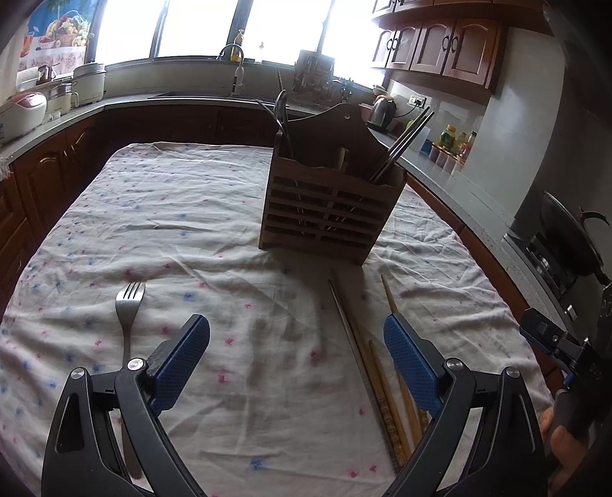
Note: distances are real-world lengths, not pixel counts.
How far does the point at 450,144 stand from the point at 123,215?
4.698ft

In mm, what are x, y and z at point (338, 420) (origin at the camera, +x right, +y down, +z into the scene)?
(36, 137, 152)

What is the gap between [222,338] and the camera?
18.7 centimetres

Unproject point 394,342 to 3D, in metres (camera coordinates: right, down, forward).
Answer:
(0.047, 0.043, 0.098)

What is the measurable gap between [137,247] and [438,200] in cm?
73.4

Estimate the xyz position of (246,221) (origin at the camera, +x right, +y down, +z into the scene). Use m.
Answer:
(-0.066, -0.041, 0.324)

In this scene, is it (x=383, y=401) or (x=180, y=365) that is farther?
(x=383, y=401)

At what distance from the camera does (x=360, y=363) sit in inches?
7.83

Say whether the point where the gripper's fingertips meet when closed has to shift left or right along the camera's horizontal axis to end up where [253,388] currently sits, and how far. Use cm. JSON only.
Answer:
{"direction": "left", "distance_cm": 3.1}

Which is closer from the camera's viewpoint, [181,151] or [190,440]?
[190,440]

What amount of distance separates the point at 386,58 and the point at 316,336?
1819 millimetres

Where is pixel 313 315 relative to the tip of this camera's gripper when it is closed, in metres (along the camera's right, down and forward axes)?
(0.019, 0.030, 0.099)

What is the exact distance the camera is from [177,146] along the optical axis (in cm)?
46.4

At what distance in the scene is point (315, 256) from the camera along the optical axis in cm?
30.0

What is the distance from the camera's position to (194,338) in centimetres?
9.4

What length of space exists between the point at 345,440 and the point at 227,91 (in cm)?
184.3

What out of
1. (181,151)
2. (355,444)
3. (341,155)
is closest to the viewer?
(355,444)

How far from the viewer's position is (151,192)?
1.068 ft

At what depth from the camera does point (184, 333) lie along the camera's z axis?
0.294 feet

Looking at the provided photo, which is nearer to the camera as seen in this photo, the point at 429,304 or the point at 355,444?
the point at 355,444

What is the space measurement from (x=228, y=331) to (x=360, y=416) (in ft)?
0.453

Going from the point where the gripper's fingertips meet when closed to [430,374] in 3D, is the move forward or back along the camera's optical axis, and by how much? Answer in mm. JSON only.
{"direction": "back", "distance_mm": 66}

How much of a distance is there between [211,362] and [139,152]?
50.2 centimetres

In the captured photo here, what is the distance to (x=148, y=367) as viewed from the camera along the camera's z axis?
0.213 feet

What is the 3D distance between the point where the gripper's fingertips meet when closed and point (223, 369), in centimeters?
9.0

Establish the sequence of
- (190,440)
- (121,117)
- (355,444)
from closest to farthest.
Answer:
(190,440) → (355,444) → (121,117)

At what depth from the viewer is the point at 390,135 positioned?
1283 millimetres
